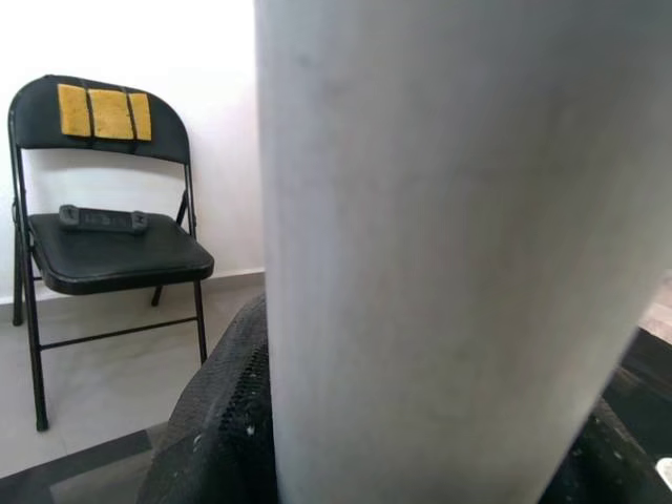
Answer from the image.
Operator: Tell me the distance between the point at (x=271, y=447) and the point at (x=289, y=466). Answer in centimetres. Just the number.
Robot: 0.4
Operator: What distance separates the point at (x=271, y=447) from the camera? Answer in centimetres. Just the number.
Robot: 6.3
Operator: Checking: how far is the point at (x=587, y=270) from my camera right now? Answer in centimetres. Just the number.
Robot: 4.9
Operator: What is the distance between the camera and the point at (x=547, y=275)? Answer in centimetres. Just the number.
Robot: 4.9
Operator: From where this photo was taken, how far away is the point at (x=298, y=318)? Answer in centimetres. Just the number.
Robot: 5.9
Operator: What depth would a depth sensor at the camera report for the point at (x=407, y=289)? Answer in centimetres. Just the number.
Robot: 5.2
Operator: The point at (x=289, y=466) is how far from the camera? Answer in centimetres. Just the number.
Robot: 6.2
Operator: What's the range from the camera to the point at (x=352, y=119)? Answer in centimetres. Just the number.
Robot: 4.6
